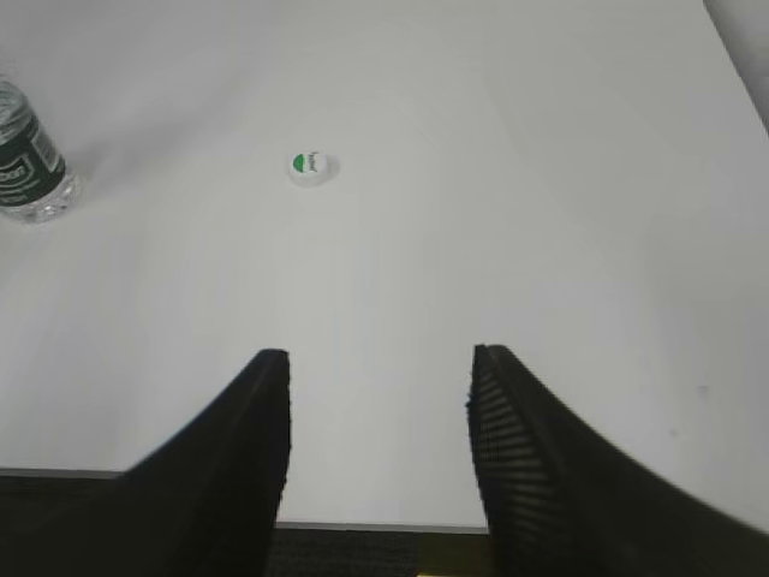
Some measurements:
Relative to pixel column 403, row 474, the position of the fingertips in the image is higher.
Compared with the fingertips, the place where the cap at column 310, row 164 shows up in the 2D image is higher.
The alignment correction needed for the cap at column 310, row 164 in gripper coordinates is 4.9 cm left and 4.5 cm down.
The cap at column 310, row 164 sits 36.1 cm from the gripper's fingertips.
